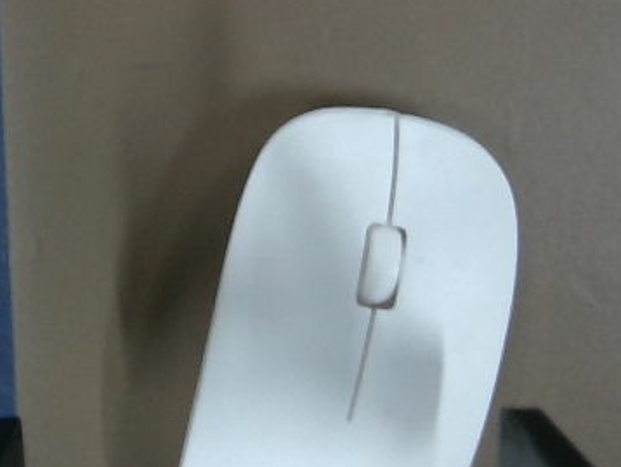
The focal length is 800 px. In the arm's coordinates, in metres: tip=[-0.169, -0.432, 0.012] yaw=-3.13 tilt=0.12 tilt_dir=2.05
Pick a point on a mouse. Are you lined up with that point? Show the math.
Mouse: pixel (356, 349)
Going straight down, the gripper lands at: (256, 433)
Error right in the picture: about 0.019 m
Error up in the picture: about 0.018 m
Picture right, in the arm's axes = (cos(yaw), sin(yaw)) = (cos(-3.13), sin(-3.13)) = (-1.000, -0.012)
Picture up, in the arm's axes = (-sin(yaw), cos(yaw)) = (0.012, -1.000)
Move = error right * picture right + error up * picture up = 0.019 * (-1.000, -0.012) + 0.018 * (0.012, -1.000) = (-0.019, -0.018) m
New position = tip + move = (-0.169, -0.432) + (-0.019, -0.018) = (-0.188, -0.450) m
Distance to move = sqrt((-0.019)^2 + (-0.018)^2) = 0.026 m
Lined up (within 0.02 m)? 0.026 >= 0.02, so no
